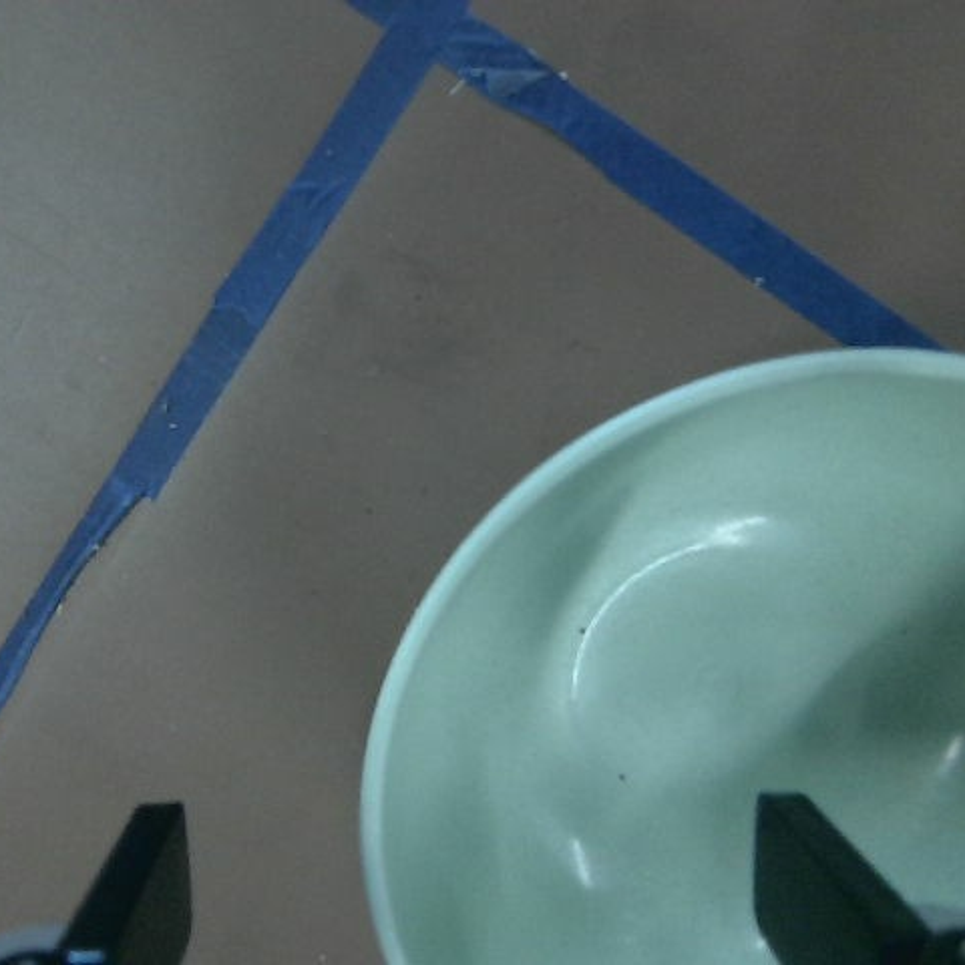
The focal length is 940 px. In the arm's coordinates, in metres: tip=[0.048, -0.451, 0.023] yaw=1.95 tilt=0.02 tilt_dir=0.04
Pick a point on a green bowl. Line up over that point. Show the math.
Green bowl: pixel (764, 584)
Where the gripper would land: (463, 803)
Error right in the image ≈ 0.060 m
Error up in the image ≈ 0.034 m
Image right, in the arm's axes = (cos(yaw), sin(yaw)) = (cos(1.95), sin(1.95)) = (-0.370, 0.929)
Image up, in the arm's axes = (-sin(yaw), cos(yaw)) = (-0.929, -0.370)
Move = error right × image right + error up × image up = 0.060 × (-0.370, 0.929) + 0.034 × (-0.929, -0.370) = (-0.054, 0.043) m
Target = tip + move = (0.048, -0.451) + (-0.054, 0.043) = (-0.006, -0.408) m
Length of the move = √((-0.054)² + 0.043²) = 0.069 m
Lined up before the move (within 0.02 m)? 0.069 ≥ 0.02, so no
